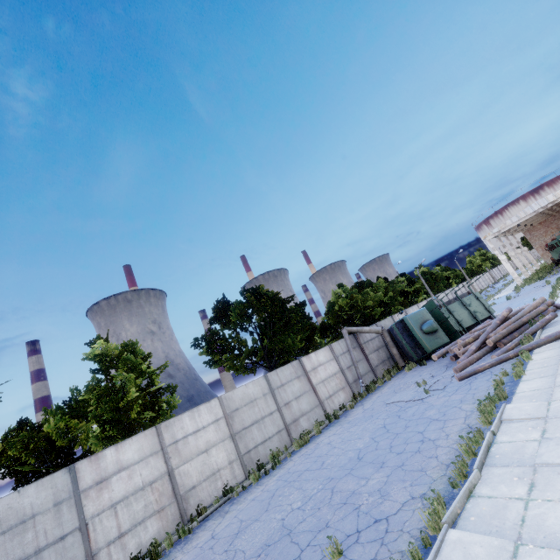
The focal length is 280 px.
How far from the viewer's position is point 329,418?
15312 millimetres

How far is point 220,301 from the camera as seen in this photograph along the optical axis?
21.4m

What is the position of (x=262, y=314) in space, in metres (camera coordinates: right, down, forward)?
(-1.24, 2.38, 19.31)

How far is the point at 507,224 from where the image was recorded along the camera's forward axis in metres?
38.0

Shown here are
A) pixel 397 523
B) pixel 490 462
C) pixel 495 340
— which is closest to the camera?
pixel 397 523

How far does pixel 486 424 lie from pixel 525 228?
61.1 m

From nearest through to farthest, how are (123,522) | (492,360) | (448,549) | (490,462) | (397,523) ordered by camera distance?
(448,549) → (397,523) → (490,462) → (123,522) → (492,360)

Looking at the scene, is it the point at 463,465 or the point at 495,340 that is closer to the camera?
the point at 463,465

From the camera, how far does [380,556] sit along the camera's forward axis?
5098 mm

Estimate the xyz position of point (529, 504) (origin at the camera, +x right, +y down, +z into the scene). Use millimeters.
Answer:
(4217, 3789, 4727)

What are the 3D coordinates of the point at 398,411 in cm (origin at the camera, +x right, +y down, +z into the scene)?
(513, 570, 1211)

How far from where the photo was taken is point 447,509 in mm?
5441

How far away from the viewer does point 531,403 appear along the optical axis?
7.71 meters

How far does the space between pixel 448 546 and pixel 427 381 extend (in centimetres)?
1128

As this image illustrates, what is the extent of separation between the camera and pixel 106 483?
996cm

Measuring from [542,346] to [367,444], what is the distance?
342 inches

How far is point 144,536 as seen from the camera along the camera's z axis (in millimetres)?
9852

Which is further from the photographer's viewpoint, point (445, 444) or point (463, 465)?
point (445, 444)

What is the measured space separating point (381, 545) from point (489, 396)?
6.70m

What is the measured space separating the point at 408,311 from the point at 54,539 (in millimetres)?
27243

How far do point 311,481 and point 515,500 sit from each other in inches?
239

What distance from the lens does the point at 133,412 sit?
467 inches

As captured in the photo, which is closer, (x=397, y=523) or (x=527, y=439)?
(x=397, y=523)
